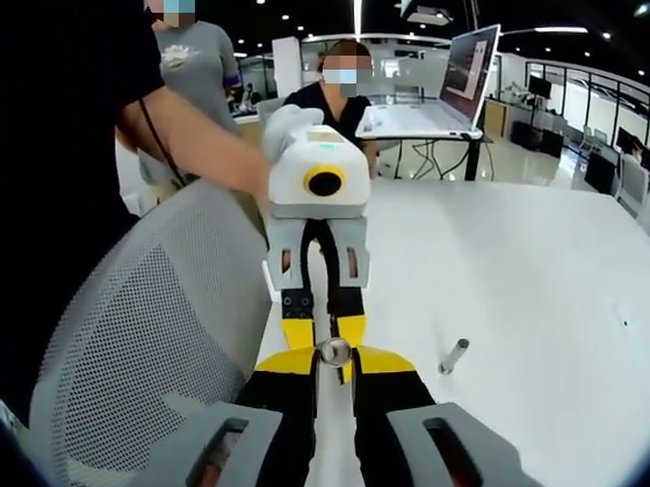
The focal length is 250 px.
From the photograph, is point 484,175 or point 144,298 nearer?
point 144,298

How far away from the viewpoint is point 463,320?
10.00 inches

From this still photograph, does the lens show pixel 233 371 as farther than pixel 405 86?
No

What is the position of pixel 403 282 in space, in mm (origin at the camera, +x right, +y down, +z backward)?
(105, 53, -317)

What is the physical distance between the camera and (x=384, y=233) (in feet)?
1.33

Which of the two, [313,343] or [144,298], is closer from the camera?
[313,343]

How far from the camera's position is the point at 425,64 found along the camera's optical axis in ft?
13.05

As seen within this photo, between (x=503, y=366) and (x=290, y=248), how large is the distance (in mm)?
259

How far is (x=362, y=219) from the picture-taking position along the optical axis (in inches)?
7.90

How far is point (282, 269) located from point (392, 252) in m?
0.23

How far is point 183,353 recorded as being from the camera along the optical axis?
199 millimetres

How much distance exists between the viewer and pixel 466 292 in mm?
286

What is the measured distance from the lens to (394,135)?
435mm

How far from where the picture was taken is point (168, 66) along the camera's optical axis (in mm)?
453

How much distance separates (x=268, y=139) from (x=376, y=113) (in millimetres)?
539

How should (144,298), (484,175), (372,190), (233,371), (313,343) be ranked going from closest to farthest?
(313,343) < (144,298) < (233,371) < (372,190) < (484,175)

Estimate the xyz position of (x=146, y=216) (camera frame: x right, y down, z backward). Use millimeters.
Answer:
(-185, -27, -205)

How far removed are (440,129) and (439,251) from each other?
0.25 meters

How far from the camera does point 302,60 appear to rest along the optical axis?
4276 mm

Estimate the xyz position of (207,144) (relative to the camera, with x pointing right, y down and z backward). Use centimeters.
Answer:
(-14.1, -11.8, -25.3)

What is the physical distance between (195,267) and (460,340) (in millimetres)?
273

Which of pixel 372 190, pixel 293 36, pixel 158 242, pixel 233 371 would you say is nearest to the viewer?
pixel 158 242

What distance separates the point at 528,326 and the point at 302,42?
19.467 feet
